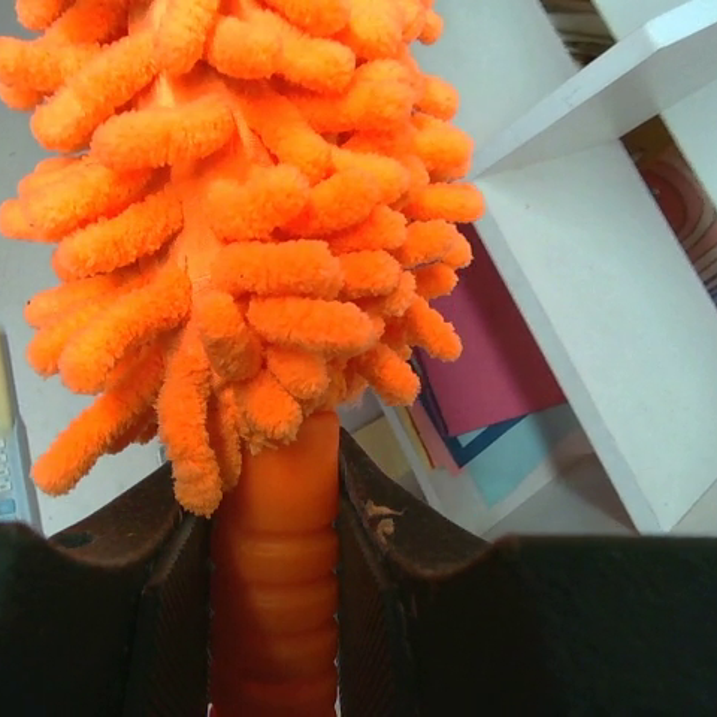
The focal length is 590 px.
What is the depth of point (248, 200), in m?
0.08
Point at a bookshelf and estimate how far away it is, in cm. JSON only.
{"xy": [662, 389], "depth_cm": 29.1}
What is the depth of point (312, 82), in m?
0.09
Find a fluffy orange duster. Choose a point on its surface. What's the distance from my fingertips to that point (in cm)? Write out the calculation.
Where the fingertips would meet: at (277, 433), depth: about 14.9 cm
Fluffy orange duster: at (250, 197), depth: about 8.3 cm
Ahead = object depth - fingertip depth = 8.3 - 14.9 = -6.6 cm
Right of the fingertips: about -0.3 cm
Down from the fingertips: about -4.1 cm
Total distance = sqrt(ahead^2 + right^2 + down^2) = sqrt((-6.6)^2 + (-0.3)^2 + (-4.1)^2) = 7.8 cm
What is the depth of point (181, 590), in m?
0.08
